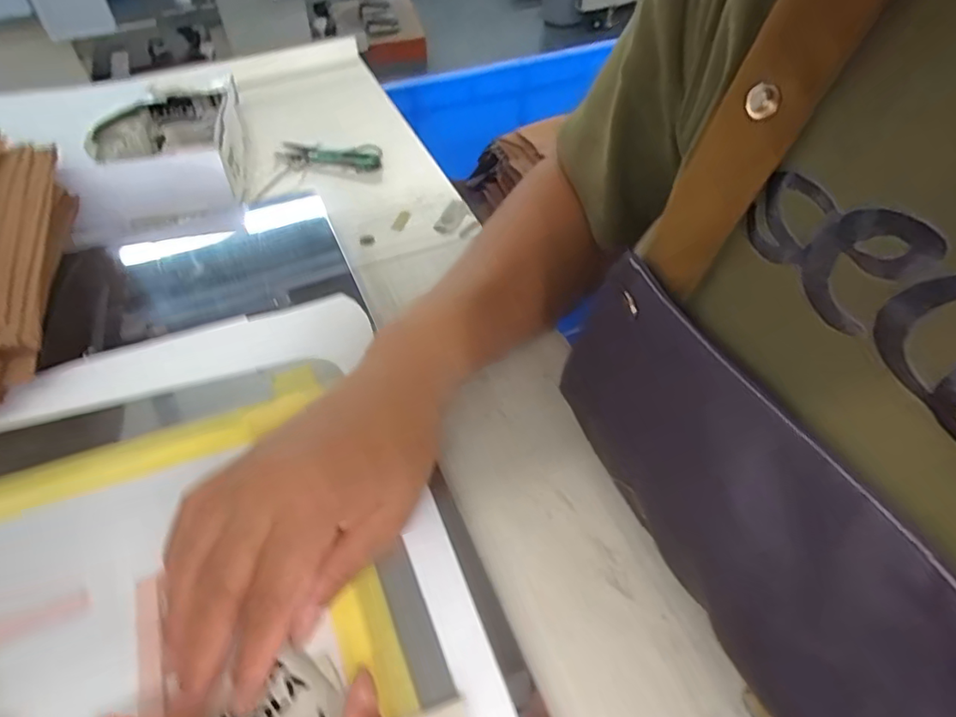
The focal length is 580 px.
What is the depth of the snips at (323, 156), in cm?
53.2
